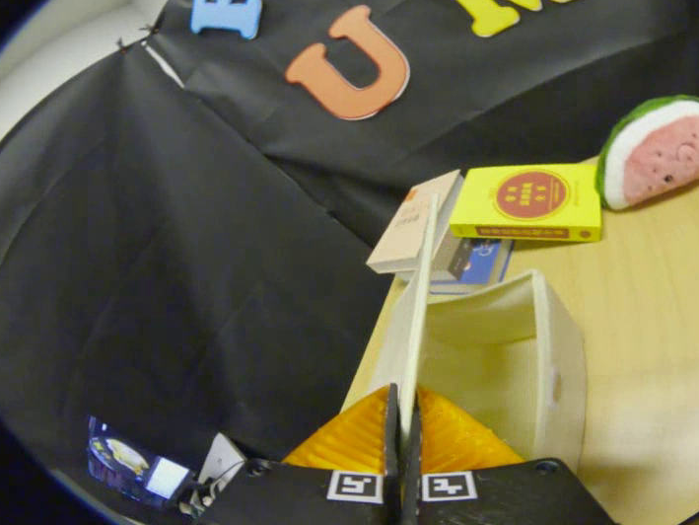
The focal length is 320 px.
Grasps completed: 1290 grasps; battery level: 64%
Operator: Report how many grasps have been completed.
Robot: 1290 grasps have been completed.
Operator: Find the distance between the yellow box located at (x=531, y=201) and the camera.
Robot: Estimated at 18.5 inches.
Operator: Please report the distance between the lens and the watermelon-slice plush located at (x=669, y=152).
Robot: Depth: 9.8 inches.
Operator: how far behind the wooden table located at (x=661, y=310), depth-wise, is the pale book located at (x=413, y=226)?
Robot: About 16.4 inches further away.
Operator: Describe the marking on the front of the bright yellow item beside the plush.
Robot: It has a dark red circle with yellow characters inside it.
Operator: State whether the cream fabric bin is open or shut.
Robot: The cream bin is open.
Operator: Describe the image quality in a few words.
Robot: Slightly soft, with dark rounded corners.
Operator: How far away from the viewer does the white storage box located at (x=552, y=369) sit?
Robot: 8.2 inches from the camera.
